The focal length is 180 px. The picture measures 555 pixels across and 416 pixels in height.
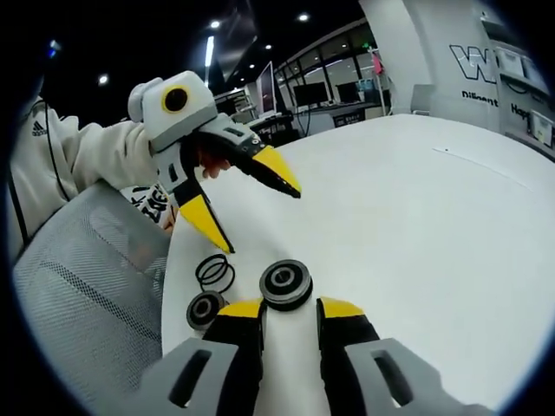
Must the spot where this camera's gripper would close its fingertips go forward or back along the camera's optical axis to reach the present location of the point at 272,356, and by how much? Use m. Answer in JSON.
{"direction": "back", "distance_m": 0.025}

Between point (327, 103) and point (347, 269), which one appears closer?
point (347, 269)

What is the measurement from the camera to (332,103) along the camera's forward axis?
243.8 cm

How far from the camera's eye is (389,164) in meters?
0.291

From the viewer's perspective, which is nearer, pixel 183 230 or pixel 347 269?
pixel 347 269

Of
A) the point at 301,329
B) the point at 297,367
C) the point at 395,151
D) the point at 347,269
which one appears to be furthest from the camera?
the point at 395,151

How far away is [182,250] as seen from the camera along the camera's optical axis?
0.247m

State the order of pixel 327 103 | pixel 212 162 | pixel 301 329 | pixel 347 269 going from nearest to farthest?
pixel 301 329, pixel 347 269, pixel 212 162, pixel 327 103

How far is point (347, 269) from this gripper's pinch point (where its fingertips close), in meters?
0.056

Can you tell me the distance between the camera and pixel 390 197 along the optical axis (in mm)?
212

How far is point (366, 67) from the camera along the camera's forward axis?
7.740ft

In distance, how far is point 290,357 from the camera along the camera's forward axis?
0.097 meters

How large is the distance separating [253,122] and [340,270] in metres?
0.746

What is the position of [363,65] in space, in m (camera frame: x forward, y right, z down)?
(2.372, 1.479, -2.768)

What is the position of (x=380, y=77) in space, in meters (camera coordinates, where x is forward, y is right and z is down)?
(1.694, 1.264, -1.796)

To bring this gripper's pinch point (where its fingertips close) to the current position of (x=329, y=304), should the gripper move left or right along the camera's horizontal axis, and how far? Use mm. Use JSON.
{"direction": "right", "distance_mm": 21}

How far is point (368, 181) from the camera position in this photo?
25.9 centimetres

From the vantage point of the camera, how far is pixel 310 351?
0.098 metres

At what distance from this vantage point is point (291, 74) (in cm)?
372.7

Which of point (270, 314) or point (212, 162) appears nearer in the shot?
point (270, 314)

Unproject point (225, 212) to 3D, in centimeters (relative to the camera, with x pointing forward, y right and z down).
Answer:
(31.0, -10.4, 0.0)

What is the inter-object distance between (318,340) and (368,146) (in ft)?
1.423

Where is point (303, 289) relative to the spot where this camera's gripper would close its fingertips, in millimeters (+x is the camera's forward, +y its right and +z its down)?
(2, 10, -5)

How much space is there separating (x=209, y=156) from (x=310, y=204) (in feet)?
0.479

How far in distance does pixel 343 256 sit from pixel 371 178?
16.4 cm

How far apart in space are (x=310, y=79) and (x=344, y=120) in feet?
8.784

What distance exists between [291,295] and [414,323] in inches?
3.73
